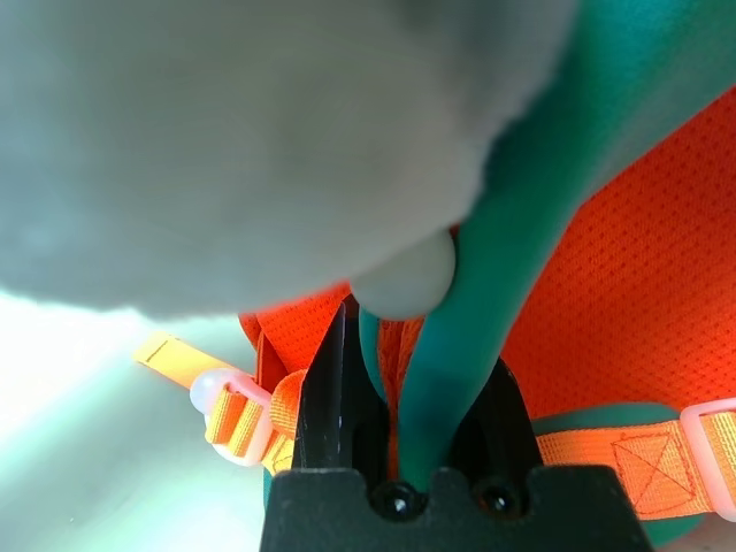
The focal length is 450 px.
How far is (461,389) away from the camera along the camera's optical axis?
0.082m

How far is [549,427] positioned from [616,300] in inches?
1.67

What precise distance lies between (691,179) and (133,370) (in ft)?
0.988

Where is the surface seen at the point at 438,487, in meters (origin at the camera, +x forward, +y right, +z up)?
(0.062, 0.011, -0.029)

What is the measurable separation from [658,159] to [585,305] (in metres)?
0.038

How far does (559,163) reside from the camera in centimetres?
6.3

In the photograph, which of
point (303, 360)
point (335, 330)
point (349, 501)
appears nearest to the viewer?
point (349, 501)

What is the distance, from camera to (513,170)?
0.213 ft

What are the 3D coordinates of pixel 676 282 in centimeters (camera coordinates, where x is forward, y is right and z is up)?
(10.8, 7.6, -0.2)

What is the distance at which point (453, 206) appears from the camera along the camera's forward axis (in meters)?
0.070

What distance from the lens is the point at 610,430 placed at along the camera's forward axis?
124 mm

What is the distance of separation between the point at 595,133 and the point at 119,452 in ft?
0.938

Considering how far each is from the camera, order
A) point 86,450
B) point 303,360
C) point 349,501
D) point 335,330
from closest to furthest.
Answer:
point 349,501, point 335,330, point 303,360, point 86,450

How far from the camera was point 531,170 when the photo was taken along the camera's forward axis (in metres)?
0.064

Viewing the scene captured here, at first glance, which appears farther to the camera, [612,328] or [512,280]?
[612,328]

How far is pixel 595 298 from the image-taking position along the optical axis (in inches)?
4.46

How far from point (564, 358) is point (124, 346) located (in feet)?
0.996

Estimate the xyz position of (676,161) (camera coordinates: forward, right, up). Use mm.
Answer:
(96, 68, 25)

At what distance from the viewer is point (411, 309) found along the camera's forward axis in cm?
7.4

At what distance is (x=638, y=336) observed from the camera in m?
0.116

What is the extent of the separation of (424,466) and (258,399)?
0.264ft

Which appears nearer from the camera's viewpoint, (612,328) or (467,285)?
(467,285)
